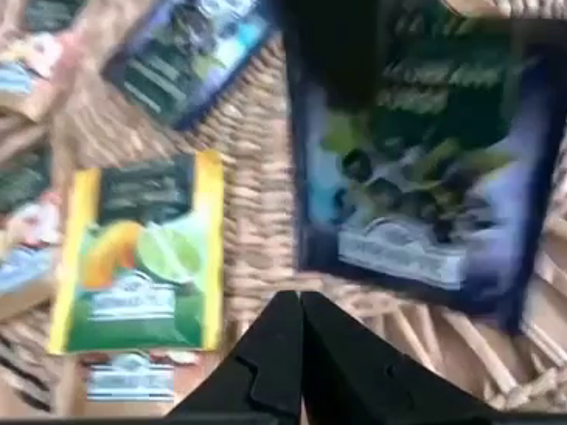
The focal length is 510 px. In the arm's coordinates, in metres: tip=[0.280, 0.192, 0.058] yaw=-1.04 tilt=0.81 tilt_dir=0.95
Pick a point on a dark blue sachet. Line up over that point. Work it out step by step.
Dark blue sachet: pixel (434, 177)
Going straight down, the gripper lands at: (359, 344)
Error right in the image ≈ 0.029 m
Error up in the image ≈ 0.032 m
Image right, in the arm's axes = (cos(yaw), sin(yaw)) = (cos(-1.04), sin(-1.04)) = (0.506, -0.862)
Image up, in the arm's axes = (-sin(yaw), cos(yaw)) = (0.862, 0.506)
Move = error right * image right + error up * image up = 0.029 * (0.506, -0.862) + 0.032 * (0.862, 0.506) = (0.042, -0.009) m
Target = tip + move = (0.280, 0.192) + (0.042, -0.009) = (0.322, 0.183) m
Distance to move = sqrt(0.042^2 + (-0.009)^2) = 0.043 m
Lined up before moving (within 0.02 m)? 0.043 >= 0.02, so no
